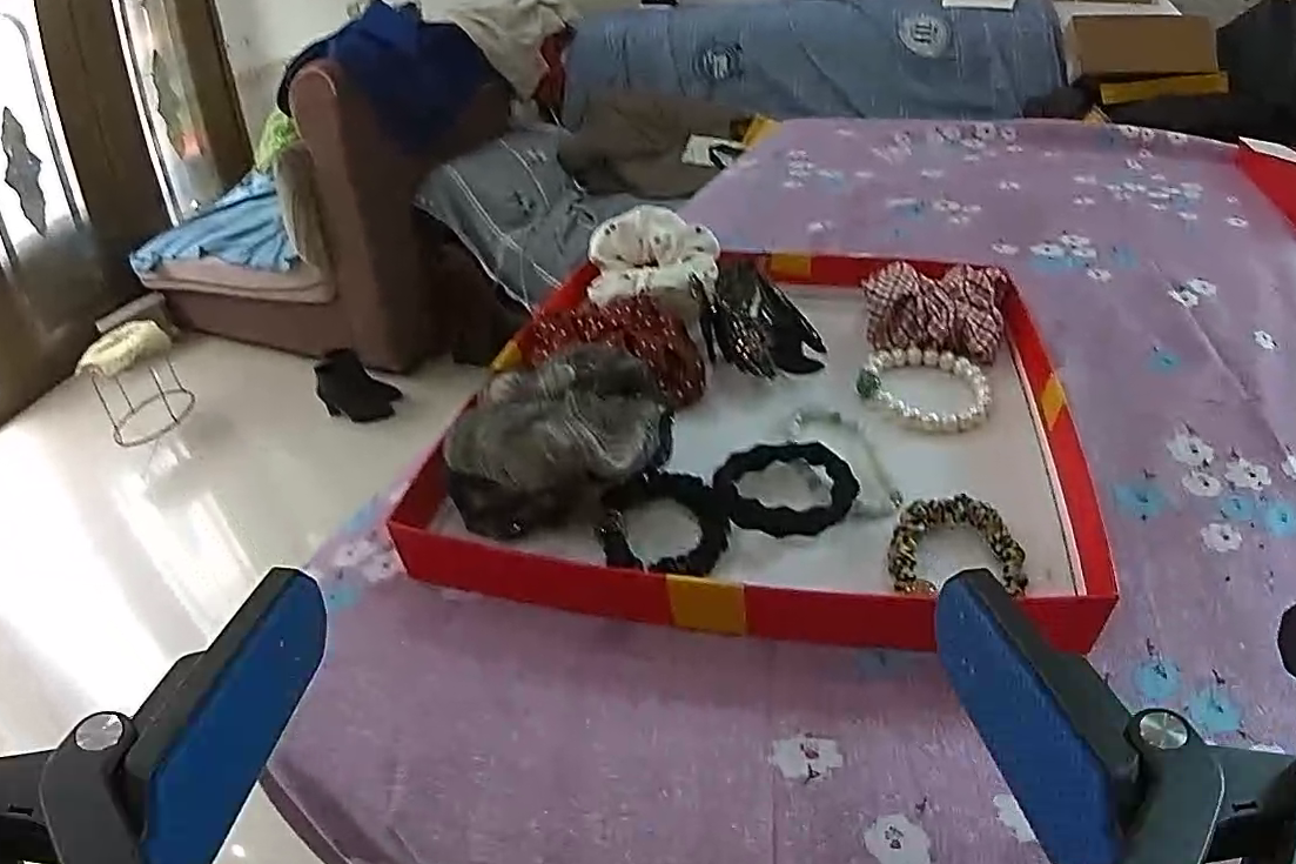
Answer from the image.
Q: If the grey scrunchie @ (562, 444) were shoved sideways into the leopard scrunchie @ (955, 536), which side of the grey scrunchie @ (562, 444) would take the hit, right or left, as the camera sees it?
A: right
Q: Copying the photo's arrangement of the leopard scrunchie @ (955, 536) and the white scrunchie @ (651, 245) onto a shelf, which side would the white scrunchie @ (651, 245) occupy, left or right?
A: left
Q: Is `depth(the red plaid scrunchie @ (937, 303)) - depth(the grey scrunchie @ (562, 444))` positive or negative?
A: positive
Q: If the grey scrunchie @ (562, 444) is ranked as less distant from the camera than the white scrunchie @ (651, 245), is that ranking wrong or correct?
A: correct
